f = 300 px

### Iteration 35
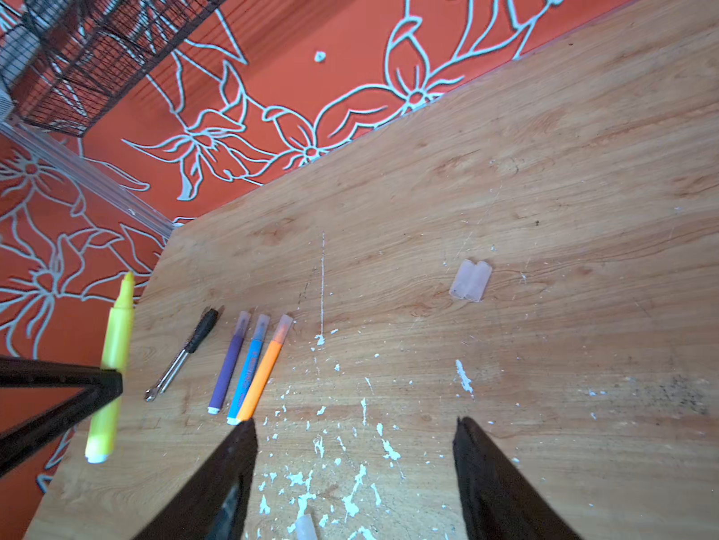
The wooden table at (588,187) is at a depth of 30 cm.
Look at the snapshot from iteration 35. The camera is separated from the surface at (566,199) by 30 cm.

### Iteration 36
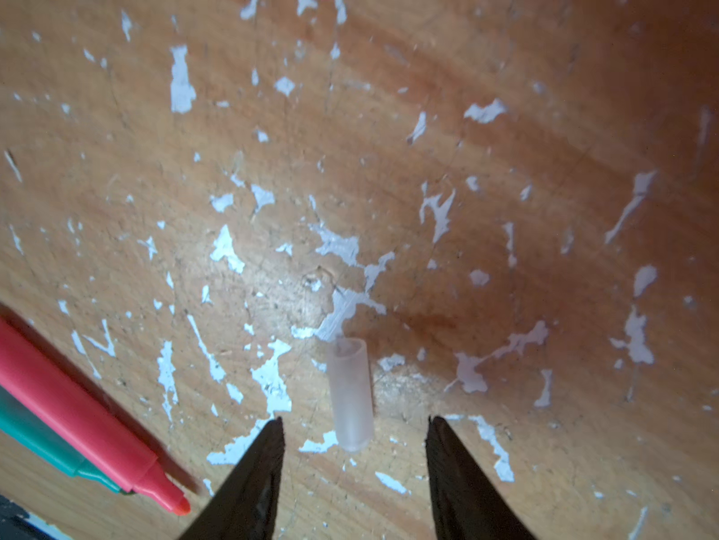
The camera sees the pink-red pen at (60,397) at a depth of 13 cm.
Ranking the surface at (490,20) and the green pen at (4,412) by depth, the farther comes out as the green pen at (4,412).
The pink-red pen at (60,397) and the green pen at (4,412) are 3 cm apart.

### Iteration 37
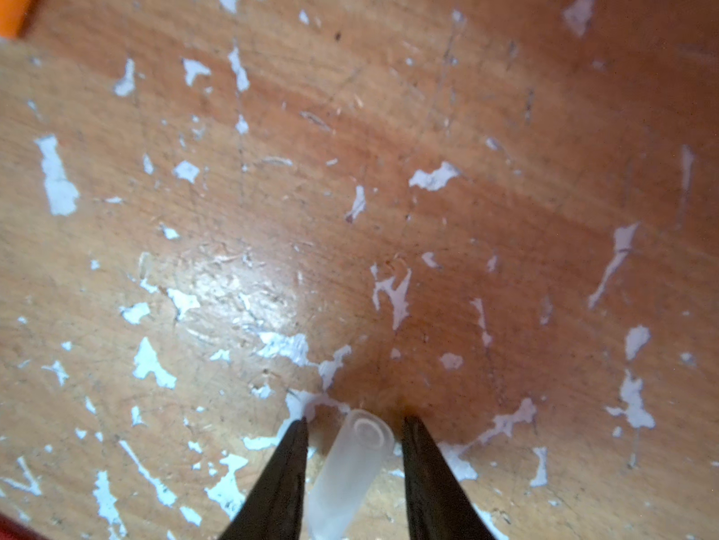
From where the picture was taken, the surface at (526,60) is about 7 cm away.
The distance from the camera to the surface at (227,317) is 9 cm.

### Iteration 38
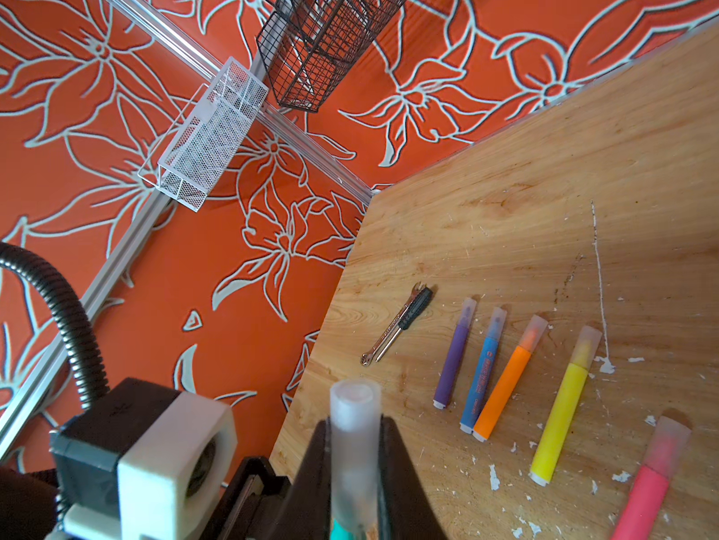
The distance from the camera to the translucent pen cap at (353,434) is 8 cm.
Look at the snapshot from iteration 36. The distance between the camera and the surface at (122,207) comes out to 12 cm.
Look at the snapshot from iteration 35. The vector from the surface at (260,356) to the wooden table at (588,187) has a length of 42 cm.
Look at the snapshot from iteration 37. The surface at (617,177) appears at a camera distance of 8 cm.
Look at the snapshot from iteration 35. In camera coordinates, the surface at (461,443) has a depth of 9 cm.
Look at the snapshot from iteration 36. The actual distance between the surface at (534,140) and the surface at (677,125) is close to 4 cm.
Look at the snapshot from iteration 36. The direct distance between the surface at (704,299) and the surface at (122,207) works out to 21 cm.
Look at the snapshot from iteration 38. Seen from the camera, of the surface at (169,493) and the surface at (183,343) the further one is the surface at (183,343).
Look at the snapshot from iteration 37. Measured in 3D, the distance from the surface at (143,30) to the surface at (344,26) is 5 cm.
